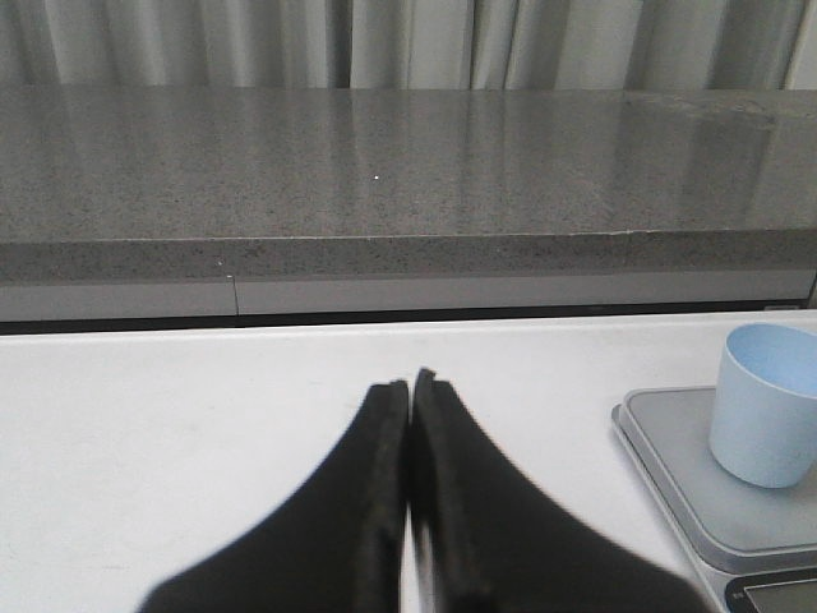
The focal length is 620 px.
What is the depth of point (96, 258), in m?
0.56
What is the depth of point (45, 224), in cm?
57.6
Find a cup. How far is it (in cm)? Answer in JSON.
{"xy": [764, 415], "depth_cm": 36.6}
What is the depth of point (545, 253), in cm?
59.1
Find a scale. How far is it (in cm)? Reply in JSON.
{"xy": [747, 537], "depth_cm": 36.7}
